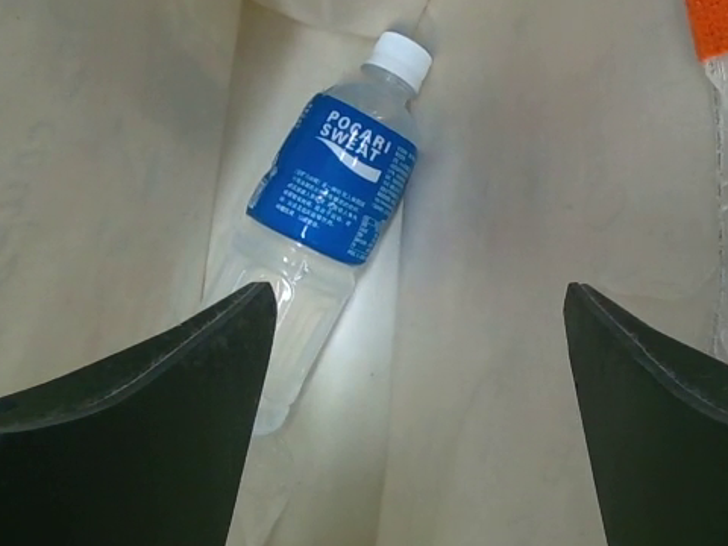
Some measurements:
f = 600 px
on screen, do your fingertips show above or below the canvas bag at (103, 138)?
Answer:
The fingertips appear below the canvas bag at (103, 138) in the image.
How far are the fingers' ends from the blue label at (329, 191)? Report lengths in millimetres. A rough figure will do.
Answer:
About 137mm straight-line.
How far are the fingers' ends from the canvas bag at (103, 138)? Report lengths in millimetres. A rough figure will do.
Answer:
About 133mm straight-line.
